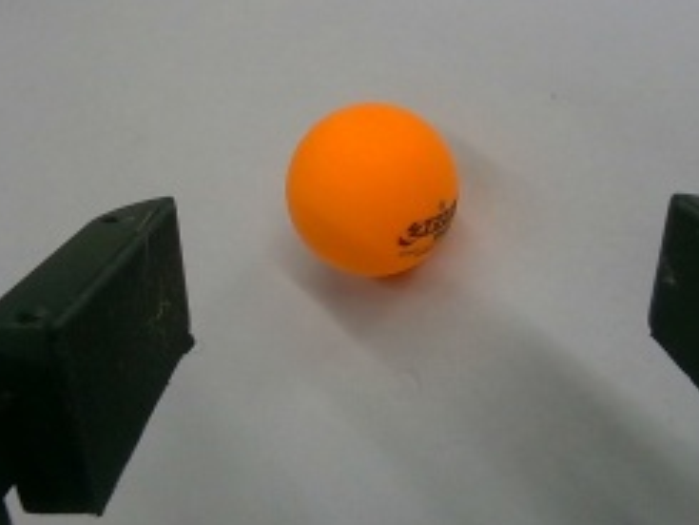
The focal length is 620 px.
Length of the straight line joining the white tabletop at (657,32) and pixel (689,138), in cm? 3.9 centimetres
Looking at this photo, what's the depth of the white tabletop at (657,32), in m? 0.169 metres
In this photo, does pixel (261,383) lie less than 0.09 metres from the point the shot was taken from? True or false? False
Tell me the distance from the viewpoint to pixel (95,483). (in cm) 7.5 centimetres
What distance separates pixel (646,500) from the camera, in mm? 115 millimetres
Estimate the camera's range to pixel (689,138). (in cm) 15.0 centimetres
